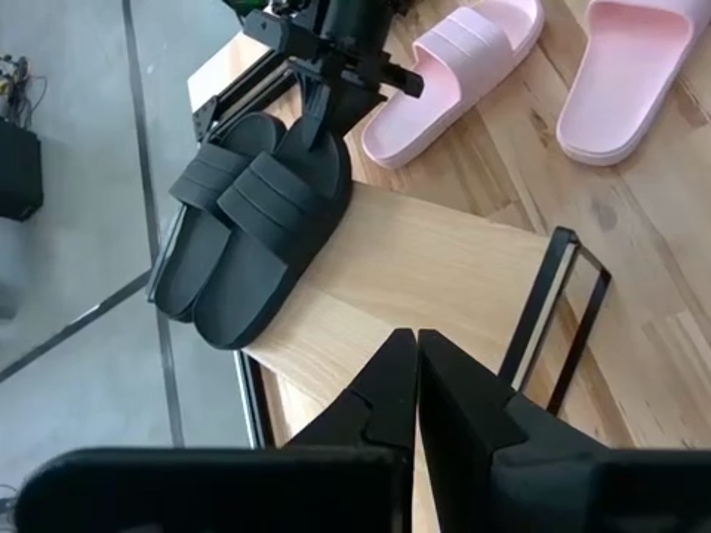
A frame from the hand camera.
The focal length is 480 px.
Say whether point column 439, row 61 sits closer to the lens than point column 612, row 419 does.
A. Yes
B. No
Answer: B.
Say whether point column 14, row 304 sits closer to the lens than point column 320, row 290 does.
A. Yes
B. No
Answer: B.
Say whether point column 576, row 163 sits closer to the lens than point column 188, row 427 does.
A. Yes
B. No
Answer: A.
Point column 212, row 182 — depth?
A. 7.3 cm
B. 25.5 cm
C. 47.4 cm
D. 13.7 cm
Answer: C.
